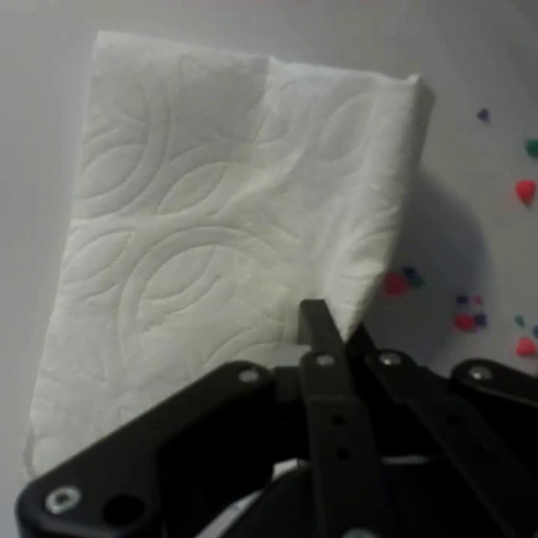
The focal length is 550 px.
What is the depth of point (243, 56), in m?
0.16
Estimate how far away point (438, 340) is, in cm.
17.4
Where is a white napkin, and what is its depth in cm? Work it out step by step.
Pixel: (249, 161)
Edge pixels: (65, 248), (368, 301)
Apparent size = sqrt((368 - 65)^2 + (301 - 248)^2) = 308 px
True size ≈ 8.9 cm
Depth = focal length * true size / apparent size = 550 * 8.9 / 308 = 15.9 cm
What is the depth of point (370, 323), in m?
0.17
